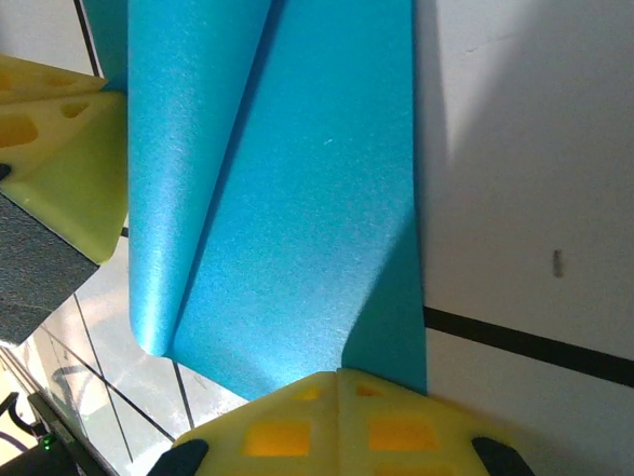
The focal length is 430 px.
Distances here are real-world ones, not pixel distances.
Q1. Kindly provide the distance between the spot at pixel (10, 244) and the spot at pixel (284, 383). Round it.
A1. 7 centimeters

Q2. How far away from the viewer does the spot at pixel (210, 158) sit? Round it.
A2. 9 centimeters

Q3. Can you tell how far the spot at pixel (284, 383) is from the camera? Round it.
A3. 11 centimeters

